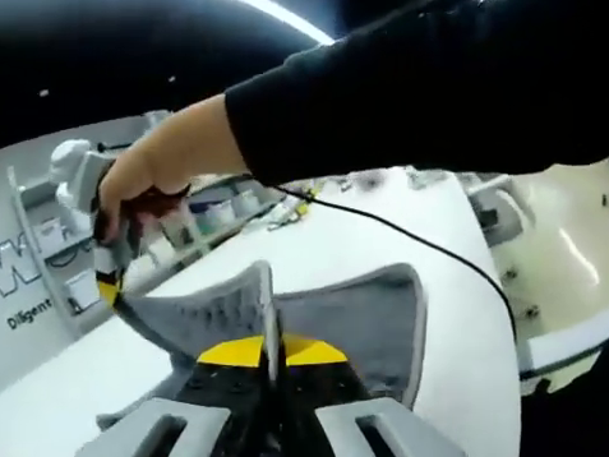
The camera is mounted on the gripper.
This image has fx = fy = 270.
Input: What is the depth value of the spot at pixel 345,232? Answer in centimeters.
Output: 68.0 centimeters
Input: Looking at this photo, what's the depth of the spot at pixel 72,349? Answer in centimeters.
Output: 60.8 centimeters
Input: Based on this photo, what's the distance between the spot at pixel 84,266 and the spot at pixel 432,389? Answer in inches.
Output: 115.5 inches
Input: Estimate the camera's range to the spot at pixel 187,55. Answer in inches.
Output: 108.9 inches
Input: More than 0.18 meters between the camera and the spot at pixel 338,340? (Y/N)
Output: Y
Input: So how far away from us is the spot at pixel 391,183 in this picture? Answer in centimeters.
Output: 98.1 centimeters
